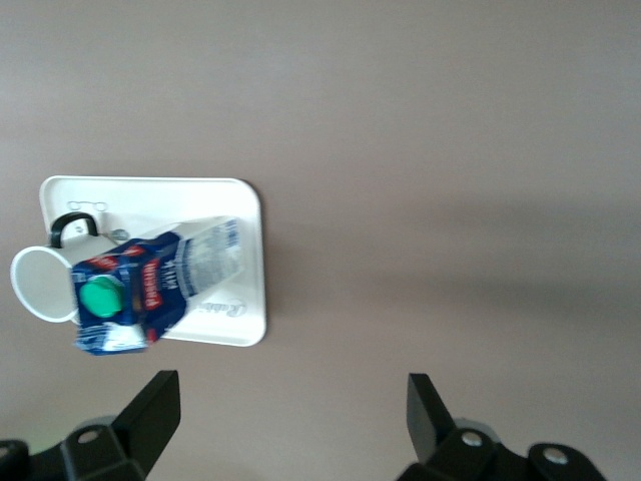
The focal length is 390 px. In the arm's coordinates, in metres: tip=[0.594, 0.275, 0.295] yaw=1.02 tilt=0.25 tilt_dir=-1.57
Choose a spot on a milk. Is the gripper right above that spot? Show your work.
Milk: at (151, 281)
Where the gripper would land: (366, 231)
Error right in the picture ~ -0.168 m
Error up in the picture ~ -0.014 m
Picture right, in the arm's axes = (cos(yaw), sin(yaw)) = (cos(1.02), sin(1.02)) = (0.523, 0.852)
Picture up, in the arm's axes = (-sin(yaw), cos(yaw)) = (-0.852, 0.523)
Move = error right * picture right + error up * picture up = -0.168 * (0.523, 0.852) + (-0.014) * (-0.852, 0.523) = (-0.076, -0.150) m
Target = tip + move = (0.594, 0.275) + (-0.076, -0.150) = (0.518, 0.125) m
Distance to move = sqrt((-0.076)**2 + (-0.150)**2) = 0.168 m
Lined up (within 0.02 m)? 0.168 >= 0.02, so no
